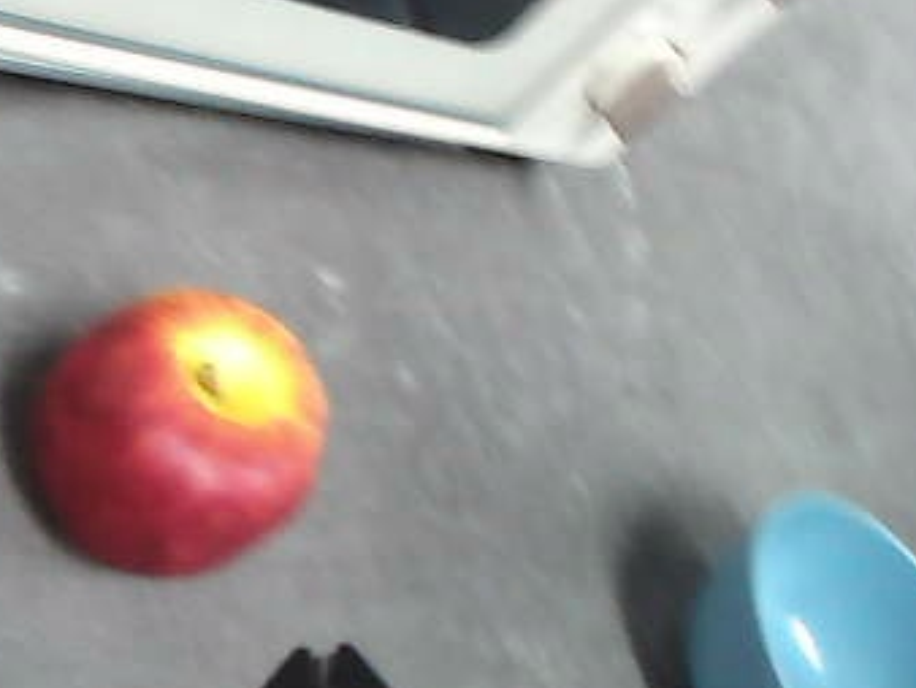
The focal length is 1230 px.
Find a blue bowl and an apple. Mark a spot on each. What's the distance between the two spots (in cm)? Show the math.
Blue bowl: at (838, 673), depth ≈ 47.5 cm
Apple: at (177, 429), depth ≈ 29.5 cm
Offset across the image ≈ 25.3 cm
Depth offset = 47.5 - 29.5 = 18.0 cm
Distance = √(offset across the image² + depth offset²) = √(25.3² + 18.0²) = 31.0 cm
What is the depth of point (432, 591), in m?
0.400
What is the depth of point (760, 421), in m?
0.563
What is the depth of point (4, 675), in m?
0.307
